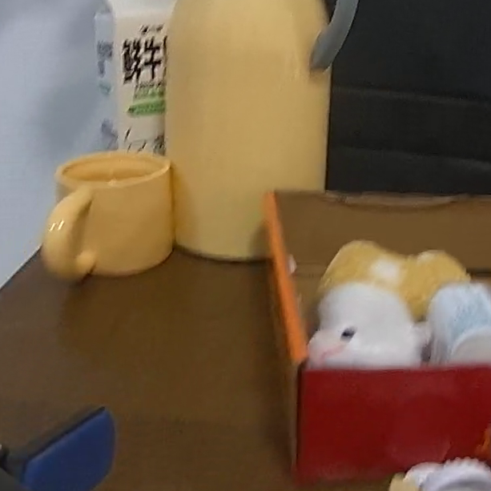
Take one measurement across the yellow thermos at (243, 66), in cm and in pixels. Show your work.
Real size: about 13.2 cm
Endpoints: (167, 53), (330, 82)
Size in the image = sqrt((330 - 167)^2 + (82 - 53)^2) = 166 px
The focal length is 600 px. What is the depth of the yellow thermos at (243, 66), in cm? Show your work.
Distance = focal length * real size / size in the image = 600 * 13.2 / 166 = 47.7 cm
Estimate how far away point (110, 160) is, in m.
0.499
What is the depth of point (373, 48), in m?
0.565
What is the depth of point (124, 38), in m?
0.497
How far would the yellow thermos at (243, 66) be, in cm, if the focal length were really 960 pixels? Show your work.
Distance = focal length * real size / size in the image = 960 * 13.2 / 166 = 76.3 cm
